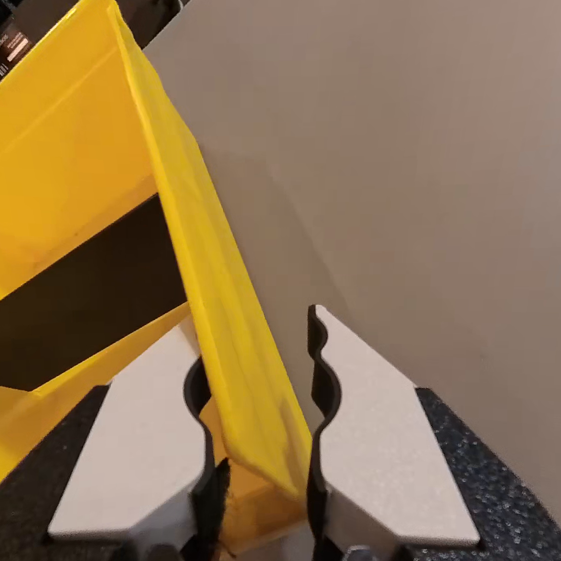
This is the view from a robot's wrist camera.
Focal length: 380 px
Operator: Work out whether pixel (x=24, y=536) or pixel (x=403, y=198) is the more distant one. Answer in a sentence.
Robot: Looking at pixel (x=24, y=536) and pixel (x=403, y=198), the one further back is pixel (x=403, y=198).
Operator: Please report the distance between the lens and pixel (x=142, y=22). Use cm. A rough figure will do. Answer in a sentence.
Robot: In camera coordinates, pixel (x=142, y=22) has a depth of 46 cm.
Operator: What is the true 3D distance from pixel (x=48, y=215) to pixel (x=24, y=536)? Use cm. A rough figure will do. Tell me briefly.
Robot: Straight-line distance, pixel (x=48, y=215) to pixel (x=24, y=536): 31 cm.
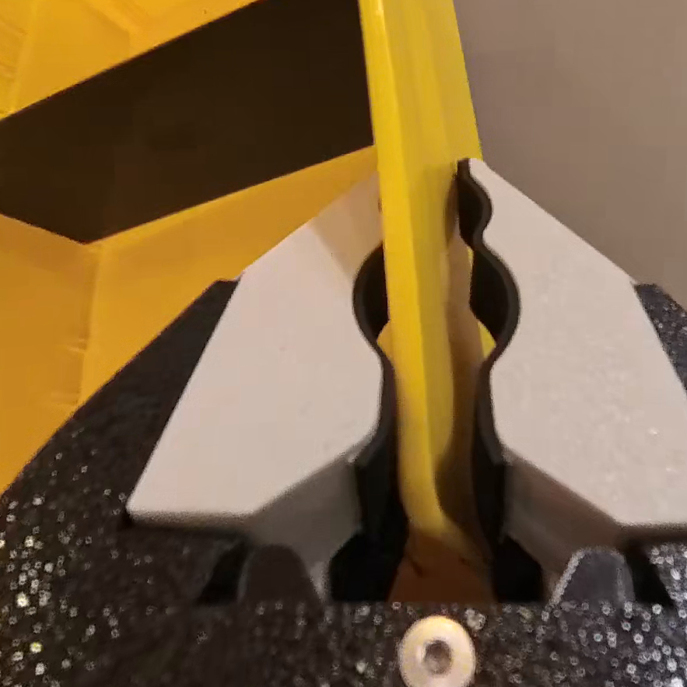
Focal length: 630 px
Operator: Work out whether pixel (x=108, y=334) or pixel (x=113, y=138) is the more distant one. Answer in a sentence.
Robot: Looking at pixel (x=108, y=334) and pixel (x=113, y=138), the one further back is pixel (x=108, y=334).
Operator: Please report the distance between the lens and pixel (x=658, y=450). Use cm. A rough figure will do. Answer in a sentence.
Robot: In camera coordinates, pixel (x=658, y=450) has a depth of 7 cm.
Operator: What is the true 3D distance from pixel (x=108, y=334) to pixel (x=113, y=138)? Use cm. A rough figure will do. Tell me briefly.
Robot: Straight-line distance, pixel (x=108, y=334) to pixel (x=113, y=138): 9 cm.
